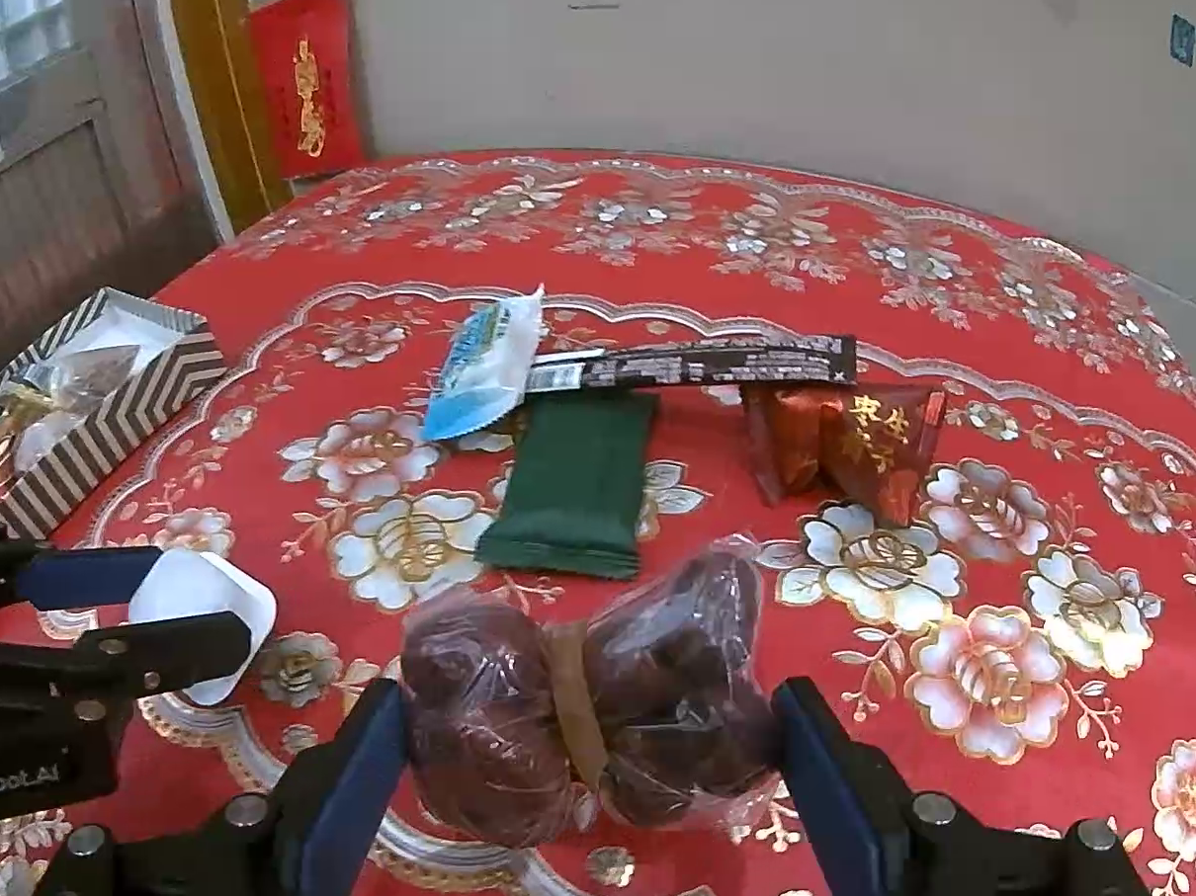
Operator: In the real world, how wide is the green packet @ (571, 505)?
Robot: 4.8 cm
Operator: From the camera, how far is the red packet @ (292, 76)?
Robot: 53.4 cm
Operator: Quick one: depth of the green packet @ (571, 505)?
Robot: 20.6 cm
